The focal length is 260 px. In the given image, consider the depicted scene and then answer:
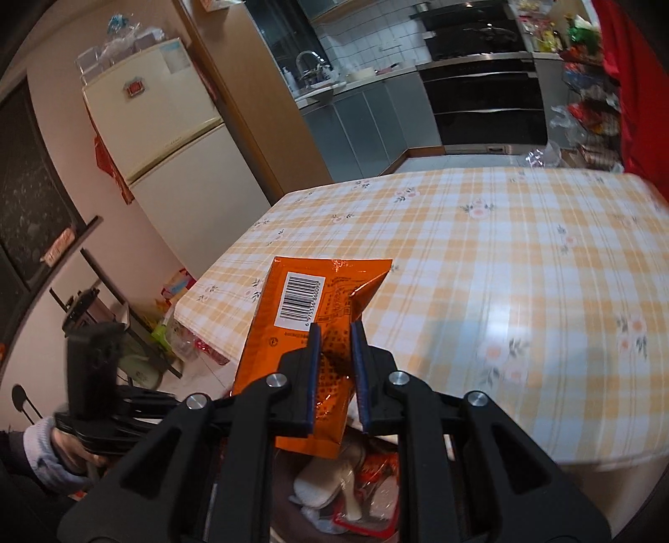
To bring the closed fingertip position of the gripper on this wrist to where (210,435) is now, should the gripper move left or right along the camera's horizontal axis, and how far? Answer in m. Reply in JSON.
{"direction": "left", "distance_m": 0.040}

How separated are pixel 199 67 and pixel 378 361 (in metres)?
1.21

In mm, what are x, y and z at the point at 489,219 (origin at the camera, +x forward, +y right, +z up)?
(379, 264, 82)

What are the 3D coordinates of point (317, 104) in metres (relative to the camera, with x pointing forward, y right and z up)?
(1.238, -0.100, 0.918)

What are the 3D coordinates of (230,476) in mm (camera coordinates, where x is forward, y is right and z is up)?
(41, -24, -48)

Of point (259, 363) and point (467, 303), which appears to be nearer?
point (259, 363)

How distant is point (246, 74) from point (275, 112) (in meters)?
0.24

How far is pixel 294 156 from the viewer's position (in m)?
1.11

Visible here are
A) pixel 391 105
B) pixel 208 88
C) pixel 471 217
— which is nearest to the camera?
pixel 471 217

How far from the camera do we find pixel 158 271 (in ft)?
4.23

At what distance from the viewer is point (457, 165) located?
5.451ft

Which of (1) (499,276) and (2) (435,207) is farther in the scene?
(2) (435,207)

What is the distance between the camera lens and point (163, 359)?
3.596 ft

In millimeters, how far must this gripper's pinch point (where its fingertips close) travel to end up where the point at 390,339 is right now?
189

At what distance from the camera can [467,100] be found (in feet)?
4.64

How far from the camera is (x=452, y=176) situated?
0.54m

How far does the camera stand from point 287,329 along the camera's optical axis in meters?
0.14

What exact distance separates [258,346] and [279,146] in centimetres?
109.9

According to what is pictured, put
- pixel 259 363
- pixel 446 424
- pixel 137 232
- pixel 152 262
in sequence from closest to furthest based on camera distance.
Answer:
1. pixel 446 424
2. pixel 259 363
3. pixel 137 232
4. pixel 152 262

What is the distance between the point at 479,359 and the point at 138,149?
110.0cm

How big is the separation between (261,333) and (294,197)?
0.77 metres

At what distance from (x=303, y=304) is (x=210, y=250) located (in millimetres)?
963

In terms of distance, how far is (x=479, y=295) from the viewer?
286mm

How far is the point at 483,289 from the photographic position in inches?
11.45

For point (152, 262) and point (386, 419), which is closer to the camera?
point (386, 419)

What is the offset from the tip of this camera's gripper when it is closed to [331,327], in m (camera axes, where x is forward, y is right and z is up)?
(0.002, -0.003, 0.005)

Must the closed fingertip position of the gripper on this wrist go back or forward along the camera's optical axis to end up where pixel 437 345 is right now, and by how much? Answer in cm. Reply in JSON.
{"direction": "forward", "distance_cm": 13.6}
